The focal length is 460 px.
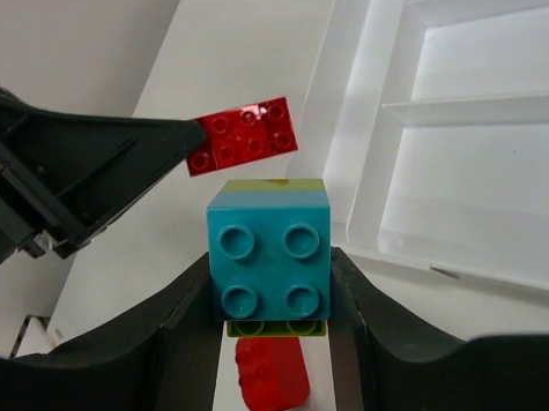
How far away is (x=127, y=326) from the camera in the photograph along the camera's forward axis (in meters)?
0.087

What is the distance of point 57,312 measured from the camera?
0.669 metres

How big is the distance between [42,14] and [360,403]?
724 millimetres

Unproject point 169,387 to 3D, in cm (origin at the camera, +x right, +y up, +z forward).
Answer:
(-1.8, -3.2, 8.0)

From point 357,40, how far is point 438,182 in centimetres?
15.9

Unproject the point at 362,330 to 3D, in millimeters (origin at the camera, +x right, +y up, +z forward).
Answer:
(16, -22, 81)

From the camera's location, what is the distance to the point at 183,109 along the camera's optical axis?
0.581m

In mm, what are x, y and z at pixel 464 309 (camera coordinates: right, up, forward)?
(112, -62, 266)

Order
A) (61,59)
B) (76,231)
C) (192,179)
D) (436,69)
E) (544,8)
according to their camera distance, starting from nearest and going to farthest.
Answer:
(76,231) → (544,8) → (436,69) → (192,179) → (61,59)

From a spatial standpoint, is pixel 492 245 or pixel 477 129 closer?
pixel 492 245

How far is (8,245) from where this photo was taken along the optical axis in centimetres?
23.5

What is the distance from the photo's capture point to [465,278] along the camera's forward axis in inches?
10.61

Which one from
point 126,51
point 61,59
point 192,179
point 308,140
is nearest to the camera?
point 308,140

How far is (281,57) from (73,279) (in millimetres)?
436

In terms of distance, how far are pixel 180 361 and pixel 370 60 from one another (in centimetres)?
33.6

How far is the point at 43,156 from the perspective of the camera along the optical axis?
0.741 feet

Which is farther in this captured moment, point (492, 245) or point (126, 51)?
point (126, 51)

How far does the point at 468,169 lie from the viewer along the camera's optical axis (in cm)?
28.4

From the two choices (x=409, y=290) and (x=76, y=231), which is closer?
(x=76, y=231)

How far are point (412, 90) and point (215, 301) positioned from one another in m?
0.262

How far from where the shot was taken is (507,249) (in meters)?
0.255

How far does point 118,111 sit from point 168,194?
27.3 cm

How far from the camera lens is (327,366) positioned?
0.322 m
